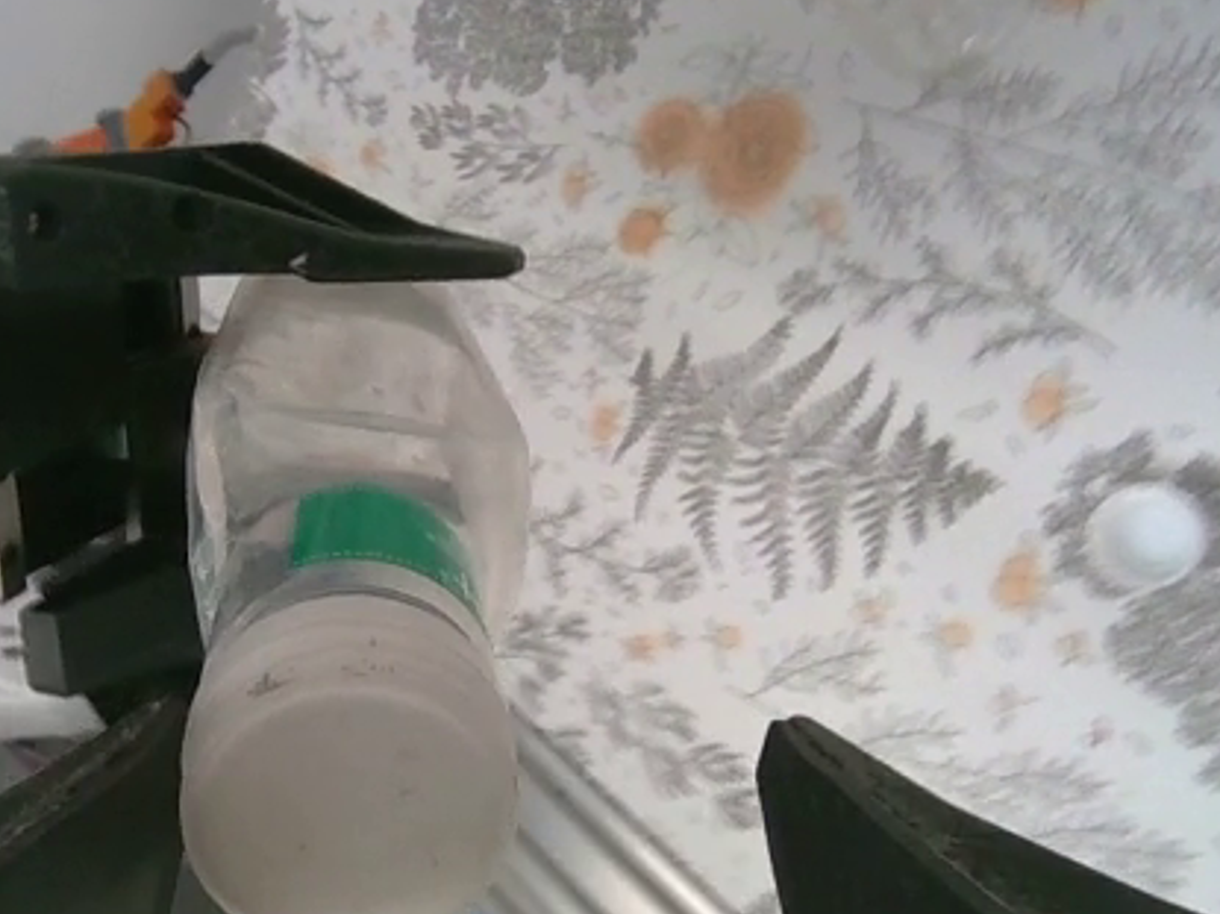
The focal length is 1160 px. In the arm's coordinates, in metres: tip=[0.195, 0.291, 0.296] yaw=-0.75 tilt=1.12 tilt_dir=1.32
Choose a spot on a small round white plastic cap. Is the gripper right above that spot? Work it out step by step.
Small round white plastic cap: at (348, 756)
Spot straight below the gripper: (474, 731)
Gap right in the image ≈ 0.006 m (measured in the arm's xy plane; from this camera angle, the point appears left of the landing spot)
Gap up in the image ≈ -0.001 m
Image right, in the arm's axes = (cos(yaw), sin(yaw)) = (cos(-0.75), sin(-0.75)) = (0.732, -0.682)
Image up, in the arm's axes = (-sin(yaw), cos(yaw)) = (0.682, 0.732)
Move = gap right × image right + gap up × image up = 0.006 × (0.732, -0.682) + (-0.001) × (0.682, 0.732) = (0.004, -0.005) m
Goal = tip + move = (0.195, 0.291) + (0.004, -0.005) = (0.199, 0.286) m
Distance to move = √(0.004² + (-0.005)²) = 0.006 m
Lined up (within 0.02 m)? 0.006 < 0.02, so yes
